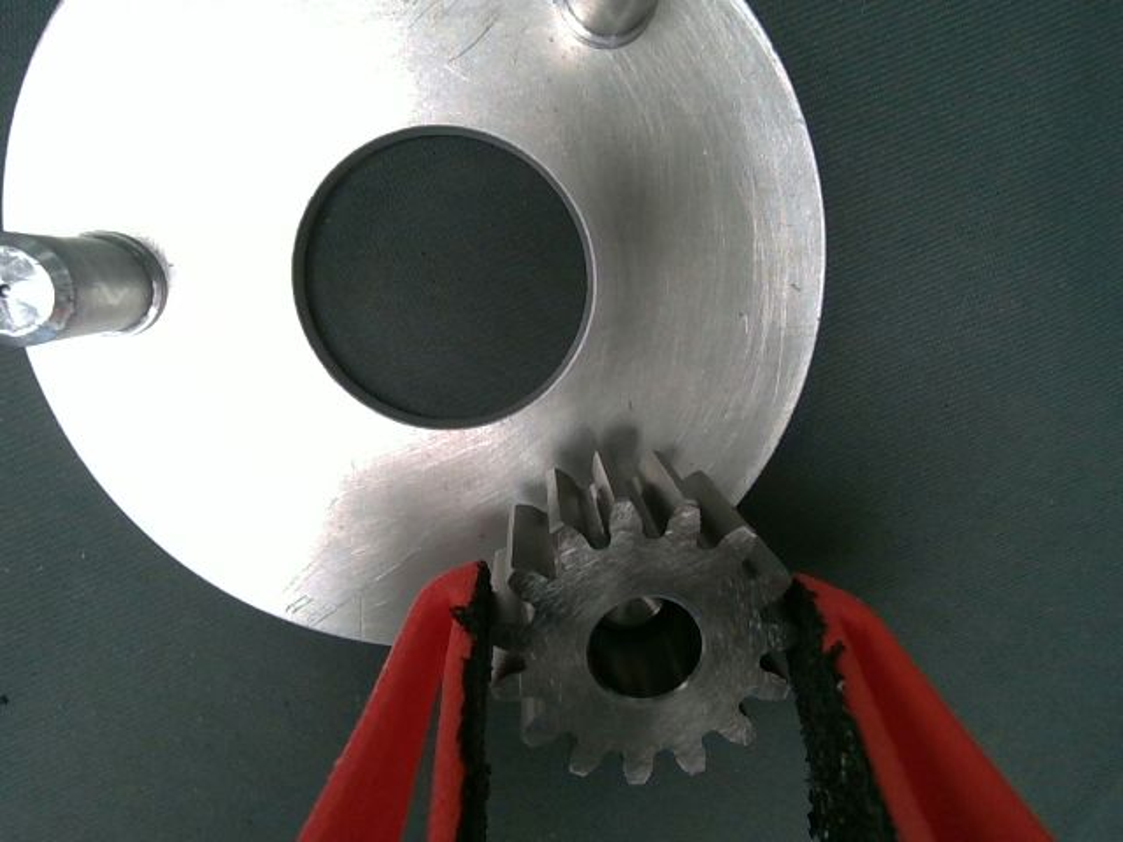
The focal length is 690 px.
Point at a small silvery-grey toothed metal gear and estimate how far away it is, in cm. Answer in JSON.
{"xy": [644, 583], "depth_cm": 8.6}
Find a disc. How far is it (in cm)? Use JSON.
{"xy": [185, 127], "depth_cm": 10.1}
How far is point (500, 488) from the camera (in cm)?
12.2
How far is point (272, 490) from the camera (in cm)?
11.6
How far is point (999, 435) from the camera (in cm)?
14.2
